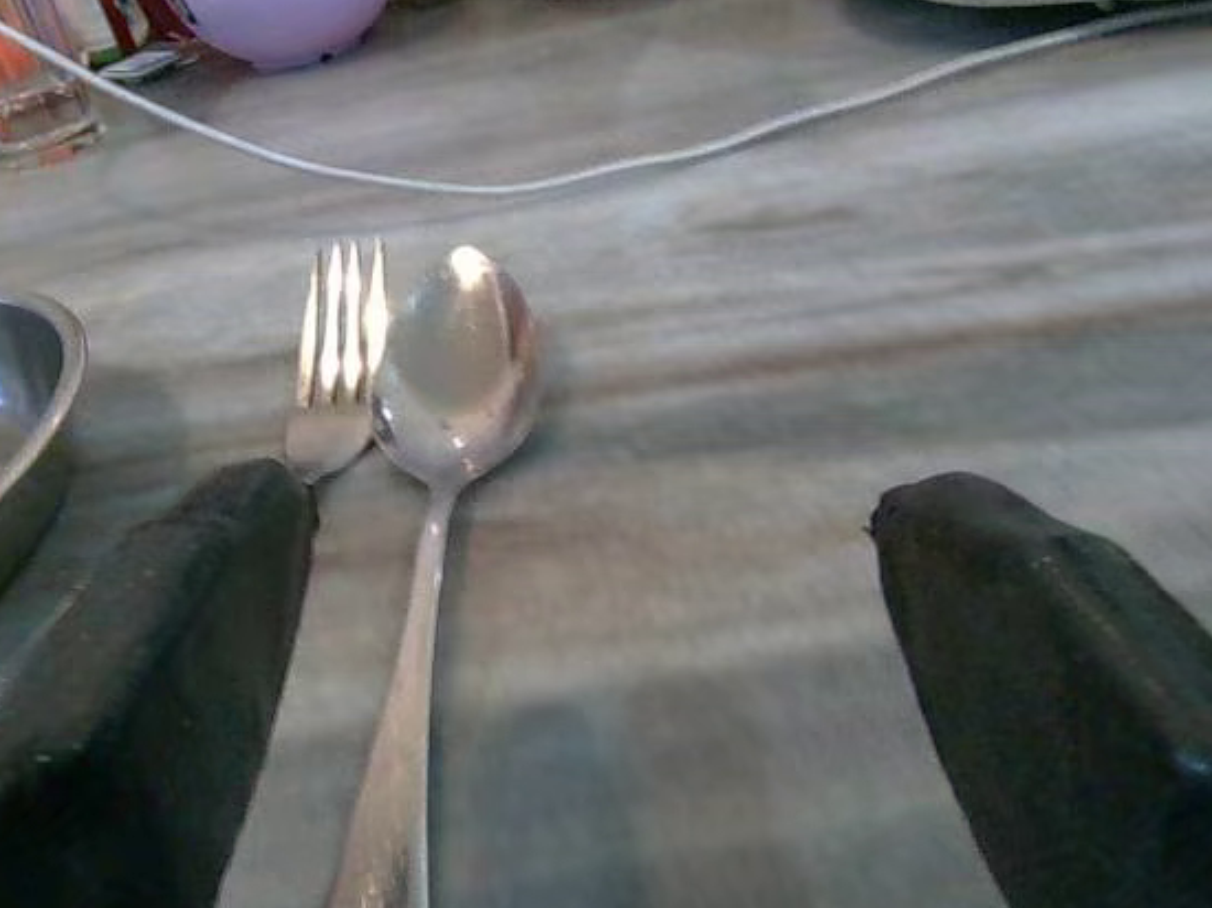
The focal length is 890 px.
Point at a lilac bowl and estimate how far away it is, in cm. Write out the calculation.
Position in the image: (280, 12)
Endpoints: (179, 13), (380, 13)
Apparent size = 380 - 179 = 201 px
Real size ≈ 10.7 cm
Distance = focal length * real size / apparent size = 890 * 10.7 / 201 = 47.4 cm
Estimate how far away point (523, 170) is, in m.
0.324
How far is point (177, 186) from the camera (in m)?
0.383
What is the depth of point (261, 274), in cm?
29.5
